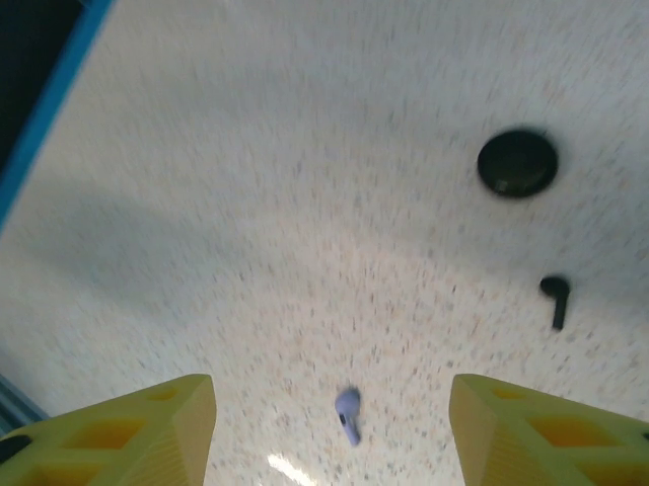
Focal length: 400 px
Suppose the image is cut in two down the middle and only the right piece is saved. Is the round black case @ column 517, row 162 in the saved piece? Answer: Yes.
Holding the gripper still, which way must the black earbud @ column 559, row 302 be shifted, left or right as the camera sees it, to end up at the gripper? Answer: Left.
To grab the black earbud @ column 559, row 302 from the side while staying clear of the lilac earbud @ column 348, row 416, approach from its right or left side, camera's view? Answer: Right.
